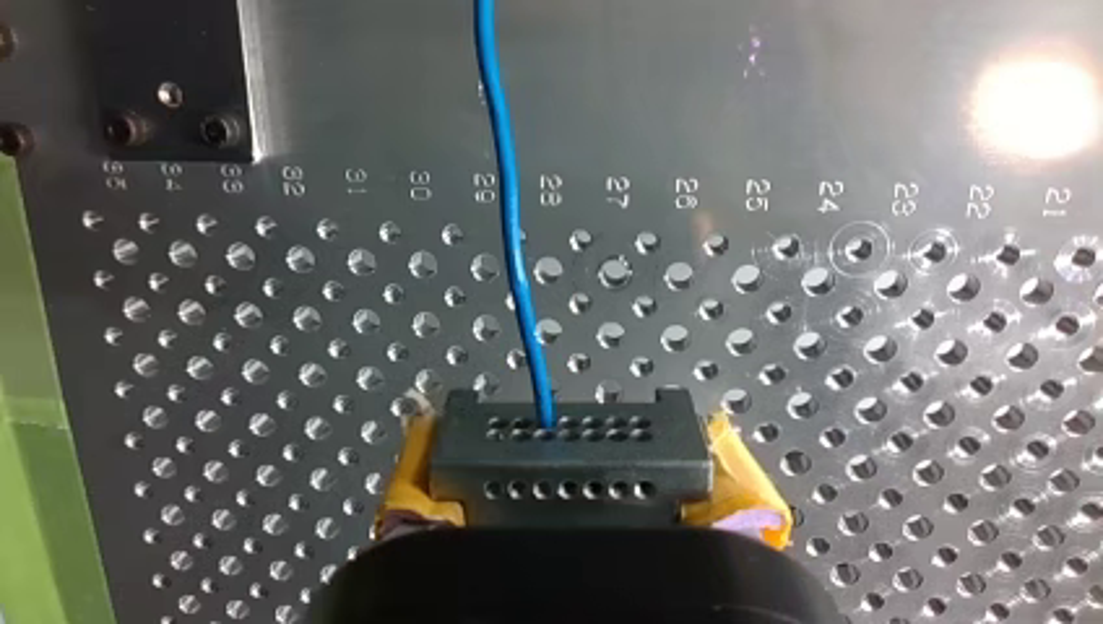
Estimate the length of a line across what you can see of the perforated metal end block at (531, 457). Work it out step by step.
Physical span ≈ 4.0 cm
Endpoints: (433, 457), (708, 457)
Span in the image = 708 - 433 = 275 px
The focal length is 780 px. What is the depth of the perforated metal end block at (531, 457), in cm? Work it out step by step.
Distance = focal length · physical span / span in the image = 780 · 4.0 / 275 = 11.3 cm
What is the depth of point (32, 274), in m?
0.266
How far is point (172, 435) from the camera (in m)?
0.280
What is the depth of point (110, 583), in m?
0.308
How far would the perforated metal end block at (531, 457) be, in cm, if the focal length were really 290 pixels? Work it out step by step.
Distance = focal length · physical span / span in the image = 290 · 4.0 / 275 = 4.2 cm
